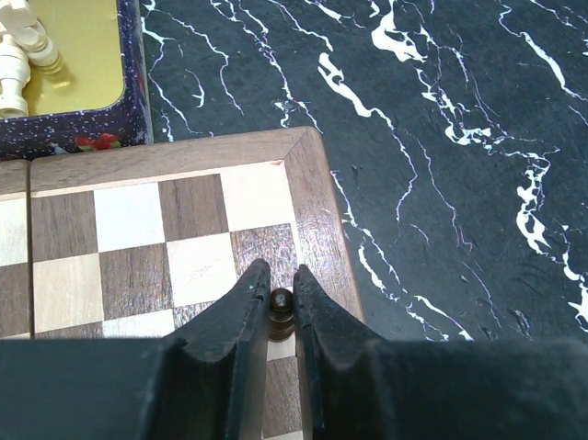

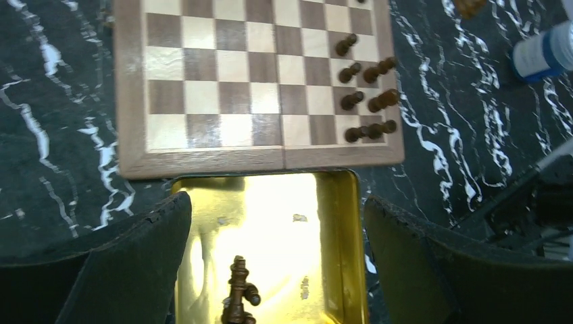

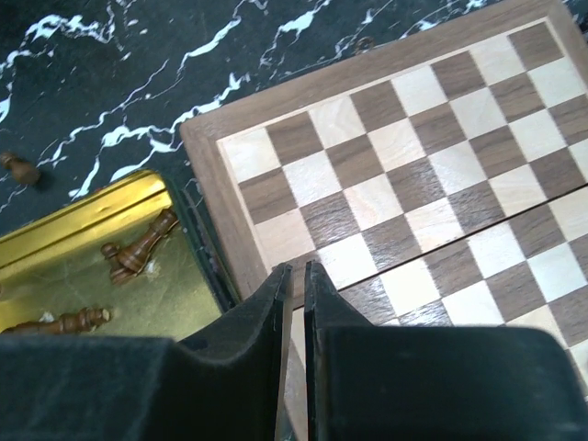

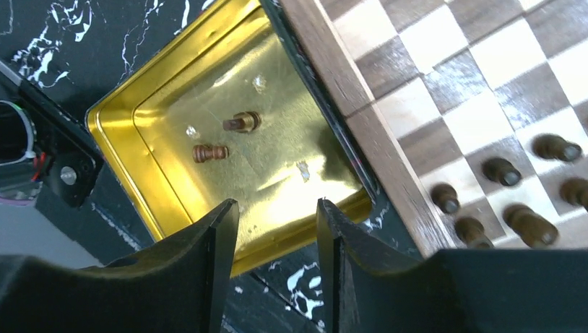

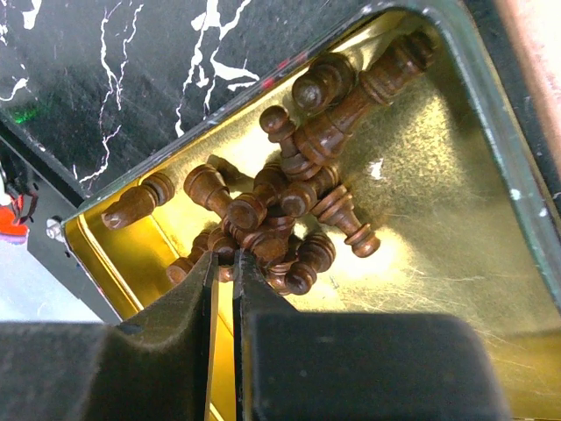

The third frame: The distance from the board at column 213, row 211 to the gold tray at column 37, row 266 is 5.1 inches.
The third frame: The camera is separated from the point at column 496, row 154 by 10.1 inches.
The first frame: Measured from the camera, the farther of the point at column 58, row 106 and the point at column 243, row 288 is the point at column 58, row 106.
